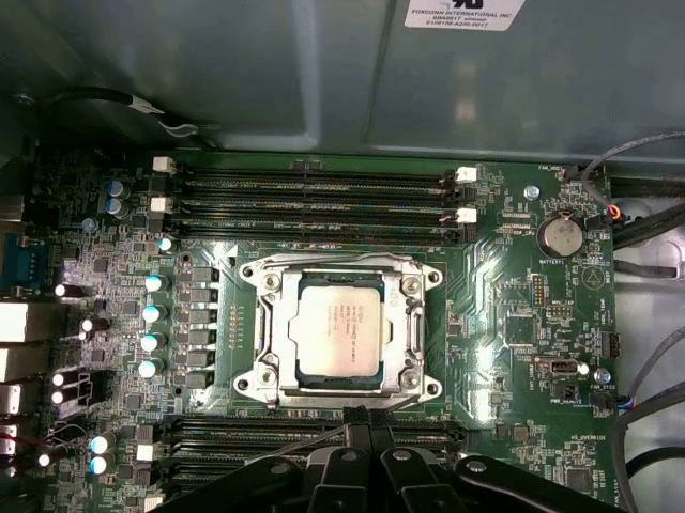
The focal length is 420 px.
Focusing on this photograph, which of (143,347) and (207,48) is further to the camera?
(143,347)

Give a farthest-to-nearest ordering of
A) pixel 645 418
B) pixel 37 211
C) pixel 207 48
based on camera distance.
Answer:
pixel 645 418, pixel 37 211, pixel 207 48

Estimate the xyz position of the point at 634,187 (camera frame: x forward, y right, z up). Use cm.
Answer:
(23.9, 16.6, 4.2)

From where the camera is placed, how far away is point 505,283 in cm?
21.8

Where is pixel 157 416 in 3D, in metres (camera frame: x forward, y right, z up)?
(0.207, -0.091, -0.076)

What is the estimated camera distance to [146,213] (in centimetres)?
21.6

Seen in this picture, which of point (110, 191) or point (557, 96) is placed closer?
point (557, 96)

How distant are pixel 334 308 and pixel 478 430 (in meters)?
0.095

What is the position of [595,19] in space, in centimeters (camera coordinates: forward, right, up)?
(11.6, 7.0, 6.7)

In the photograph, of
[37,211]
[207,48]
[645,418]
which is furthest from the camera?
[645,418]

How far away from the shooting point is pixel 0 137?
0.163 m

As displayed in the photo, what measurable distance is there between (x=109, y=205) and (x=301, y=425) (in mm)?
143

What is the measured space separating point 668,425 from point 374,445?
7.76 inches

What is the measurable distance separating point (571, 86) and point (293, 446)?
193 mm

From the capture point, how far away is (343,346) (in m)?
0.204

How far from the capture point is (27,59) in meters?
0.146

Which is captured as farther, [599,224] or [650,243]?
[650,243]

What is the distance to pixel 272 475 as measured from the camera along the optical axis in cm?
10.3

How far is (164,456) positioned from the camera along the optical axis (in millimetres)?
195

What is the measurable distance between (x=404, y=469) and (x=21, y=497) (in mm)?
202

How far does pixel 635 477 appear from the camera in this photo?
22.2 cm

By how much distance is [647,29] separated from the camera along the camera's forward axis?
0.120 meters

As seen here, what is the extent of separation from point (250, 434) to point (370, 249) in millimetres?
108
